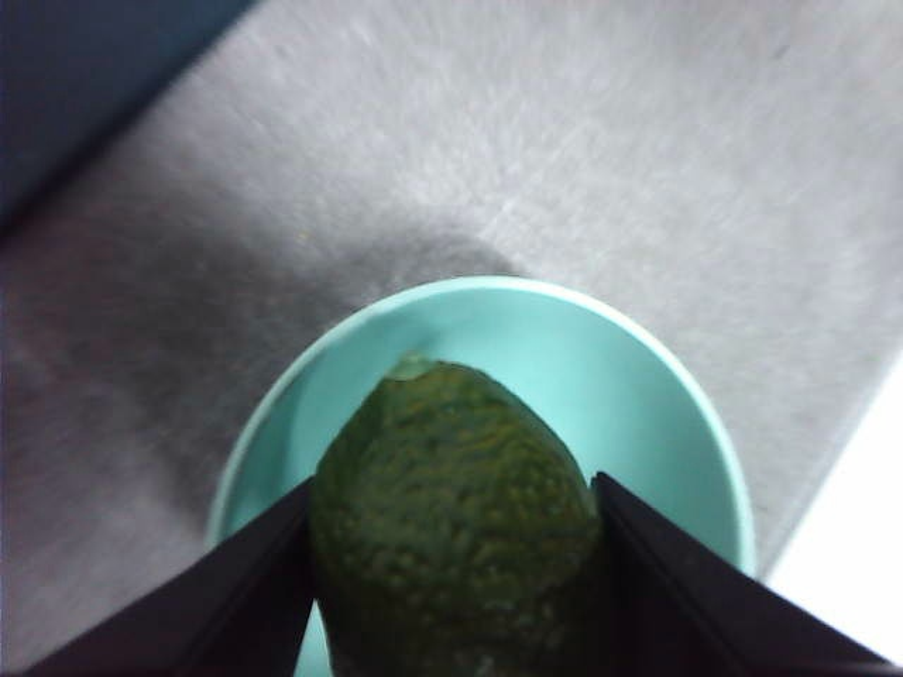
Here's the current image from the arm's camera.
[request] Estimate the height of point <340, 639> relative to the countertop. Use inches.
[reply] 3.9 in
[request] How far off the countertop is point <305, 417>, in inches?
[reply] 1.3 in
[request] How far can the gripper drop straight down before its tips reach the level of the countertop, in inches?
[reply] 2.8 in
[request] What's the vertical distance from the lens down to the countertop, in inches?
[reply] 7.6 in
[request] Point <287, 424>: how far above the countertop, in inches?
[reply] 1.5 in
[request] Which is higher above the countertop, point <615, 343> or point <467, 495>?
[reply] Point <467, 495>
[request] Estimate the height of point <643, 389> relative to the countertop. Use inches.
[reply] 1.8 in
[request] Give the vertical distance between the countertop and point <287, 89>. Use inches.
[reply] 0.0 in
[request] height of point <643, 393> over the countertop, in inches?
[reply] 1.8 in
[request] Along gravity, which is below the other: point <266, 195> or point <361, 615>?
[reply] Point <266, 195>
